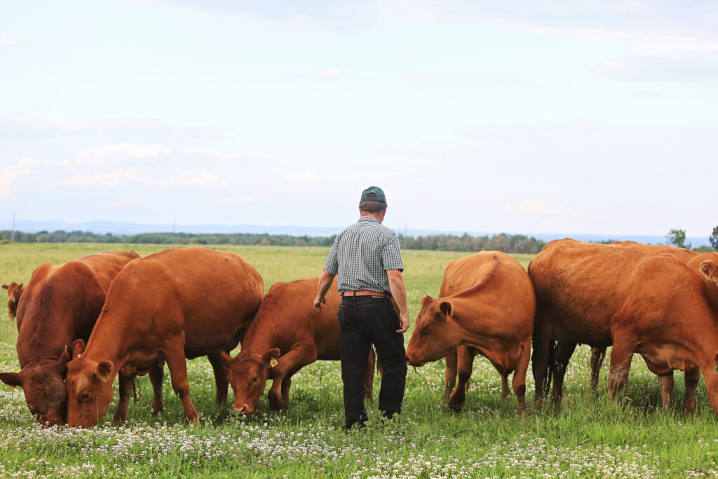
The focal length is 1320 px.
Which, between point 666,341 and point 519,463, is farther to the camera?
point 666,341

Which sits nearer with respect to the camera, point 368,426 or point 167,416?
point 368,426

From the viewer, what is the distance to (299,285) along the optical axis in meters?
20.3

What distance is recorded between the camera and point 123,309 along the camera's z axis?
17.4m

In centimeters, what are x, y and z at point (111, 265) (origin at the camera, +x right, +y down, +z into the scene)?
(-419, 44, 2236)

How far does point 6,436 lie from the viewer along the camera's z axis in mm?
15227

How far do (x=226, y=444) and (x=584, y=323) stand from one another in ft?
23.1

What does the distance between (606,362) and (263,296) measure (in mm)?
7726

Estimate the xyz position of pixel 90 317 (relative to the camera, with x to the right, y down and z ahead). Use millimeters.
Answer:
(-3910, 1132, 19172)

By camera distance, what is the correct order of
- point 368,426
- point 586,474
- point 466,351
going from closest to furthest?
1. point 586,474
2. point 368,426
3. point 466,351

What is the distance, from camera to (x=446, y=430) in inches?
655

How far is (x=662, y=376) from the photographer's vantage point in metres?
19.0

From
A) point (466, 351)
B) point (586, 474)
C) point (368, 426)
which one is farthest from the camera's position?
point (466, 351)

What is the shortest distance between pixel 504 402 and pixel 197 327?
500 centimetres

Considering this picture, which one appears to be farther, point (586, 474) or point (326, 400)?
point (326, 400)

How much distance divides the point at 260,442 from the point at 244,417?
2.63 m

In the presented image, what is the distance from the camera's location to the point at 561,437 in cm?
1564

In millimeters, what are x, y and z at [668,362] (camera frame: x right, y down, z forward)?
(4189, 1661, 17844)

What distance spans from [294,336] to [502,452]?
5.43 meters

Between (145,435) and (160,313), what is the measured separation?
292 centimetres

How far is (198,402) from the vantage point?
21.5m

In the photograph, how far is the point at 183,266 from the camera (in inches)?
761

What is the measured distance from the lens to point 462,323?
1780 cm
